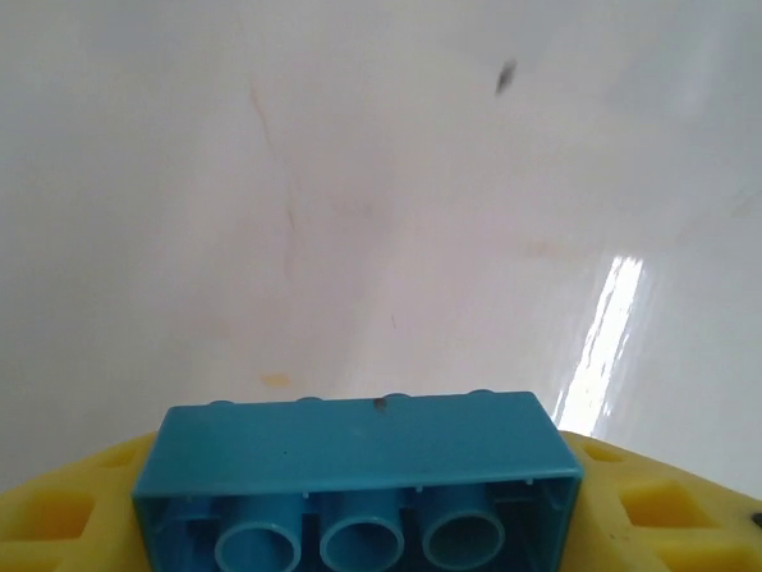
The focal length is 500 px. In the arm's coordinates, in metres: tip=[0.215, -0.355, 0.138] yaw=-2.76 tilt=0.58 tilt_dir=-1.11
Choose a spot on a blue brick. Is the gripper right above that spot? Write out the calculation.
Blue brick: pixel (359, 452)
Where the gripper would land: (361, 464)
Offset right in the image ≈ 0.001 m
Offset up in the image ≈ 0.007 m
Image right, in the arm's axes = (cos(yaw), sin(yaw)) = (cos(-2.76), sin(-2.76)) = (-0.928, -0.372)
Image up, in the arm's axes = (-sin(yaw), cos(yaw)) = (0.372, -0.928)
Move = offset right · image right + offset up · image up = 0.001 · (-0.928, -0.372) + 0.007 · (0.372, -0.928) = (0.002, -0.007) m
New position = tip + move = (0.215, -0.355) + (0.002, -0.007) = (0.217, -0.362) m
Distance to move = √(0.002² + (-0.007)²) = 0.007 m
Lined up (within 0.02 m)? 0.007 < 0.02, so yes
